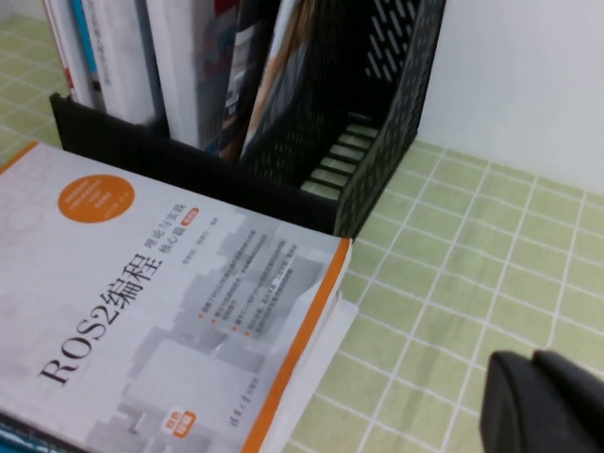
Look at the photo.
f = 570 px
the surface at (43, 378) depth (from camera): 30 centimetres.
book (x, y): (160, 310)
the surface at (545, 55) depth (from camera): 49 centimetres.
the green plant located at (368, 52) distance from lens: Not in frame.
